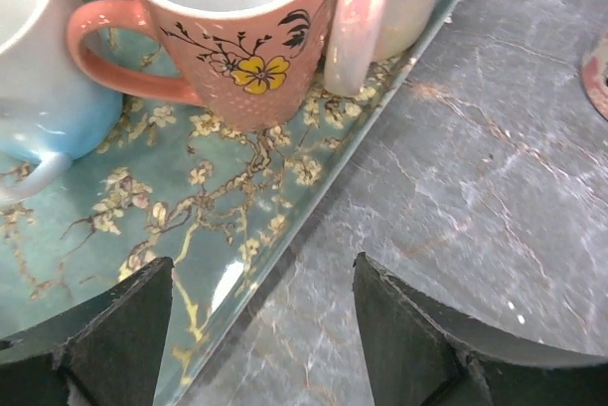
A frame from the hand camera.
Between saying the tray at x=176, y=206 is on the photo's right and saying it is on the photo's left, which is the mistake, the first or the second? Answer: the first
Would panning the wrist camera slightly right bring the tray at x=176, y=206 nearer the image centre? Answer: no
